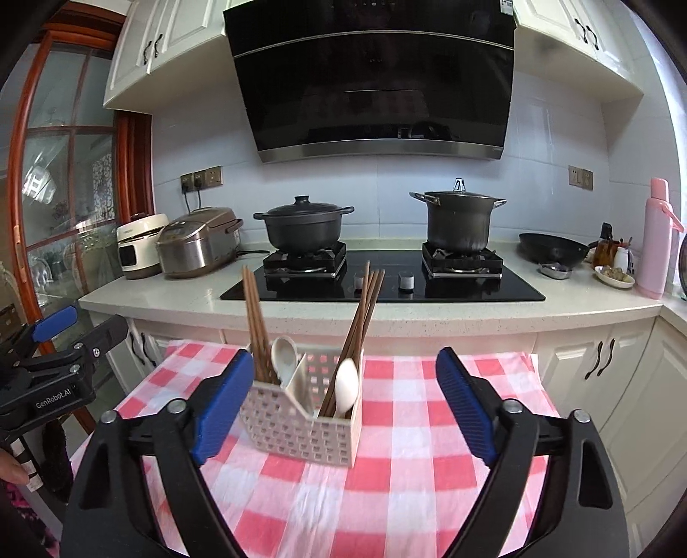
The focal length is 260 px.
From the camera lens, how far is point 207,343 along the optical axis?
1.925ft

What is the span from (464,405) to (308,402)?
0.28 m

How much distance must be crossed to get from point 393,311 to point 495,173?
789 millimetres

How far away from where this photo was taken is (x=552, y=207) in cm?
86.1

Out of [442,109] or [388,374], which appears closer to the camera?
[388,374]

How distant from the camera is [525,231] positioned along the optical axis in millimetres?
922

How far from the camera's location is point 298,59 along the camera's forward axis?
1.917 feet

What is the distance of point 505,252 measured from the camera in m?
0.90

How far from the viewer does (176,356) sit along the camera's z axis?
52.5cm

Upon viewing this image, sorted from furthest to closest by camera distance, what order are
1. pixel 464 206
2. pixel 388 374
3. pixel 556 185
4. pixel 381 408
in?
pixel 556 185 > pixel 464 206 > pixel 388 374 > pixel 381 408

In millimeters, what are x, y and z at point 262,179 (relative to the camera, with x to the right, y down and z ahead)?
(-341, -434, 1002)

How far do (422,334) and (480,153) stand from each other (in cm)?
71.4

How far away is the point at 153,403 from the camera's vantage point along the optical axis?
14.63 inches

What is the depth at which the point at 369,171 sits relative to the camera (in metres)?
0.94

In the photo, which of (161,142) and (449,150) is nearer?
(449,150)

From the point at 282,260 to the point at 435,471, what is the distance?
622 millimetres

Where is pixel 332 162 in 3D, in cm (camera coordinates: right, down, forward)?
(-5.1, -46.6, 94.8)
